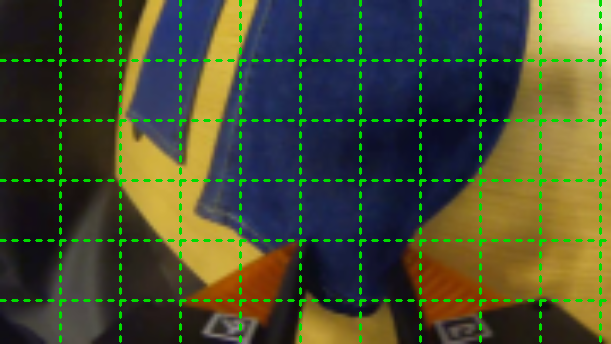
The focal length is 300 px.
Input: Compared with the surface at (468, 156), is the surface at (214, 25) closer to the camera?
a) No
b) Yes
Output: a
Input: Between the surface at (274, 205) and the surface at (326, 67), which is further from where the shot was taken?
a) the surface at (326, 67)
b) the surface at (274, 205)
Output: b
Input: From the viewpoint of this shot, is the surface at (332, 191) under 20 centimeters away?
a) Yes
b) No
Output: a
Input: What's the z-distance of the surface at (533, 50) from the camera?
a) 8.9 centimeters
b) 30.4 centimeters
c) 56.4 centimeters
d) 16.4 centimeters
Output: a
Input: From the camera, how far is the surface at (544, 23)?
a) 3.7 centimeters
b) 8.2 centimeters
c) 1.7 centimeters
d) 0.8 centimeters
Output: b
